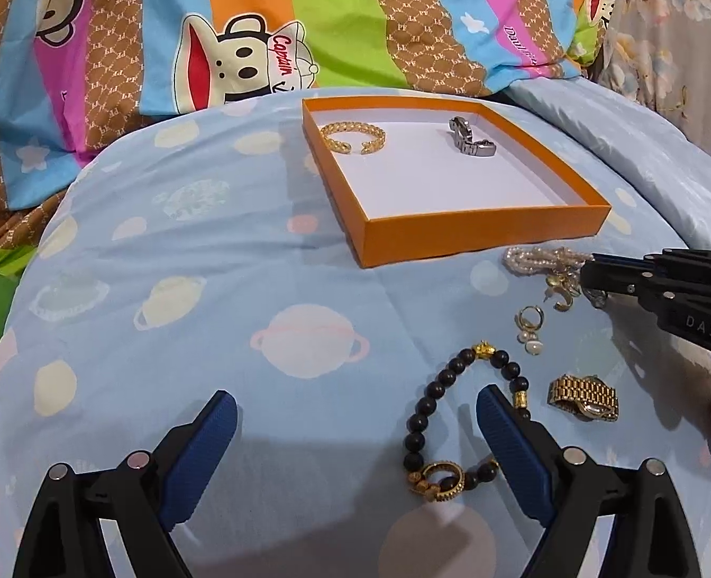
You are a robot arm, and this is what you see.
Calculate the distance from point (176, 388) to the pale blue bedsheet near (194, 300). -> 4.9 centimeters
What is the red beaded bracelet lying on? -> The beaded bracelet is actually black with gold accents, and it is lying on the bedsheet.
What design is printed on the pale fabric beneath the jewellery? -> It is printed with planets, some of them ringed, and round or oval spots.
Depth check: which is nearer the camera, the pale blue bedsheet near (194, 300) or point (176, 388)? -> Point (176, 388)
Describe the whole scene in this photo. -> Assorted jewellery is spread out on fabric on what looks like a bed, with some pieces in a shallow open box and others lying loose. Black gripper jaws with padded tips reach in from the bottom, and another dark mechanical arm comes in from the right. Colourful cartoon-print fabric fills the background.
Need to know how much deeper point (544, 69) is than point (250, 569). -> 42.8 centimeters
